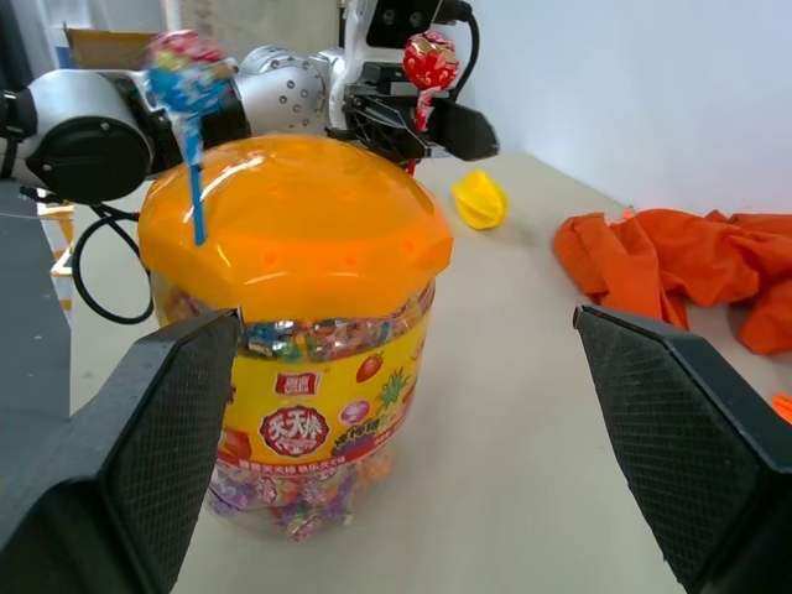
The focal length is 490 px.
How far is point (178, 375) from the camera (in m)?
0.071
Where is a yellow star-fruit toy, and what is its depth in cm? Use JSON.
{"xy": [479, 201], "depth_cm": 63.5}
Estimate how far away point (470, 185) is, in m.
0.653
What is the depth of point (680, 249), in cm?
55.7
